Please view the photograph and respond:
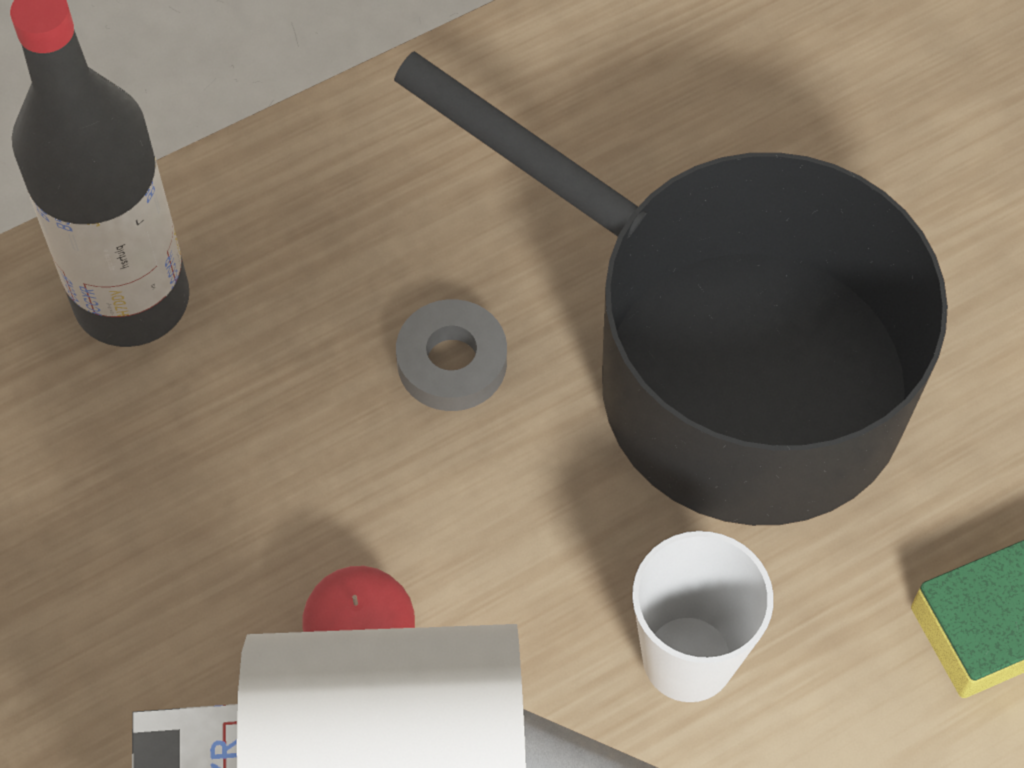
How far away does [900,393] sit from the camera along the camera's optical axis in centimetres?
131.6

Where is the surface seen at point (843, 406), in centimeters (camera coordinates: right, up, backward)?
(20.8, -1.4, -131.1)

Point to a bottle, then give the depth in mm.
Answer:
[95,186], 1167 mm

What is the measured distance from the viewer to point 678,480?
1.25 meters

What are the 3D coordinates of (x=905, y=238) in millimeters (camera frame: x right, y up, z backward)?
(237, 88, -1257)

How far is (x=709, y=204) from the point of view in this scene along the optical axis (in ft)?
4.27

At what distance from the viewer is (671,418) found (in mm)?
1191

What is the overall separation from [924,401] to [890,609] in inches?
5.65

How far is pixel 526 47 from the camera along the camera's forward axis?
1440 millimetres

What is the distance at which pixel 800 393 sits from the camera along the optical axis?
1315 mm

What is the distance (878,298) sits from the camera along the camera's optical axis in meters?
1.33

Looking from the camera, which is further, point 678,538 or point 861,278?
point 861,278

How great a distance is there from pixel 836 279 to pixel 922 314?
0.10 metres

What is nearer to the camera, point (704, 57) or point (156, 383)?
point (156, 383)

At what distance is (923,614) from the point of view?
1235 millimetres

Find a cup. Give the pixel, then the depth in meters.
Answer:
(699, 612), 1.239 meters

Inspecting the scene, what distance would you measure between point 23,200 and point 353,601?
3.667 ft

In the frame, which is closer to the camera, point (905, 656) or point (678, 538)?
point (678, 538)

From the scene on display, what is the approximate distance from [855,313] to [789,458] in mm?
190
